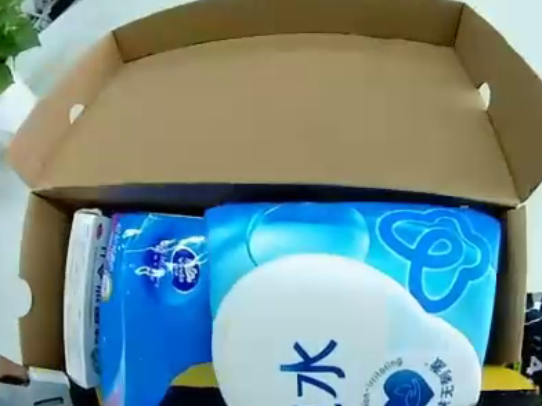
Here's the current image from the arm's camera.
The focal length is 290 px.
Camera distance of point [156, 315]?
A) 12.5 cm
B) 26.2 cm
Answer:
A
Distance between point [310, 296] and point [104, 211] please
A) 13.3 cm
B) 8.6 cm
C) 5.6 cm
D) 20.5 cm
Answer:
A
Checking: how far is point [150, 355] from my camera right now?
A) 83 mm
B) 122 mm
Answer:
B
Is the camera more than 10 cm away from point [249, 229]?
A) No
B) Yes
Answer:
A
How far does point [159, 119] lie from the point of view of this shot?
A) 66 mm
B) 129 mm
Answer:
B
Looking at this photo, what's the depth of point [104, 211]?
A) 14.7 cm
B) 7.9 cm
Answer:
A
